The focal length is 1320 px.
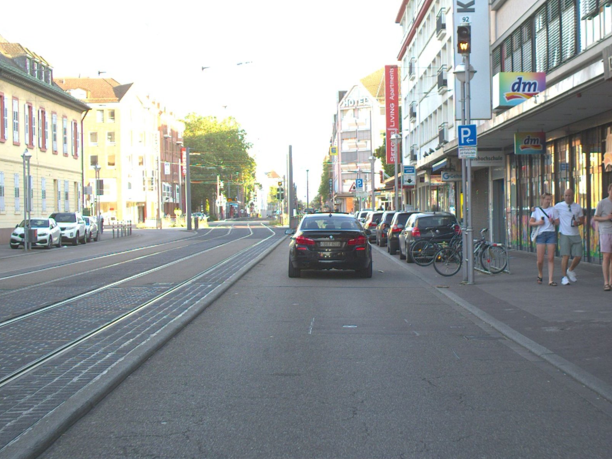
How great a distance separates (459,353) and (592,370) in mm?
2116

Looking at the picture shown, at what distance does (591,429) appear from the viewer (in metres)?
9.16

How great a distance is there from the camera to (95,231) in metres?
70.1

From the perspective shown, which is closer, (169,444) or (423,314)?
(169,444)

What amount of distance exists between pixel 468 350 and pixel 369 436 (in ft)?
19.5

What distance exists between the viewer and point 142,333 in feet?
51.1

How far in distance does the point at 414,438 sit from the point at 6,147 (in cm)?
6131

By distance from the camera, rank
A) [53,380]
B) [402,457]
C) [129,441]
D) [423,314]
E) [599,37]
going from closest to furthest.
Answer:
[402,457], [129,441], [53,380], [423,314], [599,37]

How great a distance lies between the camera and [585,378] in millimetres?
11918

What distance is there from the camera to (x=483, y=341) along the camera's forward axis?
15.7 meters

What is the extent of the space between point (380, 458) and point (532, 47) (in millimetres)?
34134

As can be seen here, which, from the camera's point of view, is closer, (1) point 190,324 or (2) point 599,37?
(1) point 190,324

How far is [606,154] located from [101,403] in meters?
23.2

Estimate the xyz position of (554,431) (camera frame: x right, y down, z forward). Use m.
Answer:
(1.73, 1.40, 9.14)

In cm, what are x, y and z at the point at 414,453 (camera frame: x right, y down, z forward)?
(68, 139, 824)

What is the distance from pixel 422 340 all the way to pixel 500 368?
8.99 feet

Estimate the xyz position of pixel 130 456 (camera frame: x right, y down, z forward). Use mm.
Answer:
(-1092, 1401, 8205)

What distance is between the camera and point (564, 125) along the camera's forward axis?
108 ft

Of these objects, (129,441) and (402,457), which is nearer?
(402,457)

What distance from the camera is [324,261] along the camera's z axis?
2848cm

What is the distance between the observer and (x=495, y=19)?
46.8 m

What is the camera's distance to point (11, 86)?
69133 millimetres

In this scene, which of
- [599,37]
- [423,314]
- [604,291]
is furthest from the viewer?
[599,37]
